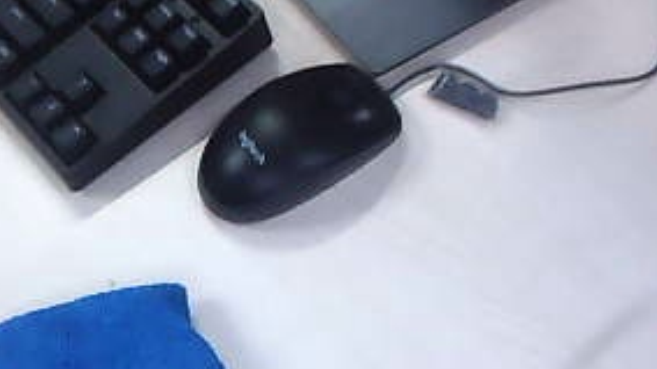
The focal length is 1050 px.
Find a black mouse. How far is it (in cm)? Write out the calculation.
Location: (321, 119)
Edge pixels: (203, 195), (377, 84)
Span in pixels = √((377 − 203)² + (195 − 84)²) = 206 px
Real span ≈ 10.8 cm
Depth = focal length × real span / span in pixels = 1050 × 10.8 / 206 = 55.0 cm
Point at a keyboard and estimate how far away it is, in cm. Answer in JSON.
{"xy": [73, 3], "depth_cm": 57.2}
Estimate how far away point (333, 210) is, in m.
0.536
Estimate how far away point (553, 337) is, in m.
0.495
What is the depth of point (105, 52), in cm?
56.1
